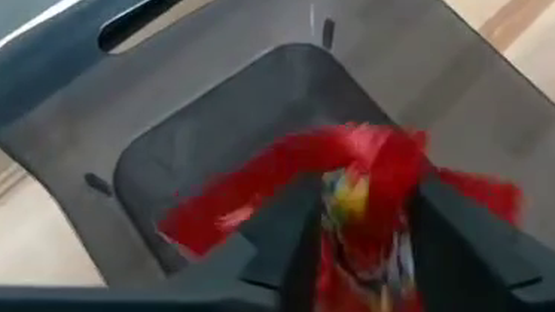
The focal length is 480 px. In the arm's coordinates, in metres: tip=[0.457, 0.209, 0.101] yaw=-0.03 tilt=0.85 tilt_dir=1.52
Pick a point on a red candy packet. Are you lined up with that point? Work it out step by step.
Red candy packet: at (359, 189)
Spot straight below the gripper: (369, 195)
Offset right in the image ≈ -0.003 m
Offset up in the image ≈ -0.003 m
Image right, in the arm's axes = (cos(yaw), sin(yaw)) = (cos(-0.03), sin(-0.03)) = (1.000, -0.030)
Image up, in the arm's axes = (-sin(yaw), cos(yaw)) = (0.030, 1.000)
Move = offset right × image right + offset up × image up = -0.003 × (1.000, -0.030) + (-0.003) × (0.030, 1.000) = (-0.003, -0.003) m
New position = tip + move = (0.457, 0.209) + (-0.003, -0.003) = (0.454, 0.206) m
Distance to move = √((-0.003)² + (-0.003)²) = 0.004 m
Lined up (within 0.02 m)? 0.004 < 0.02, so yes
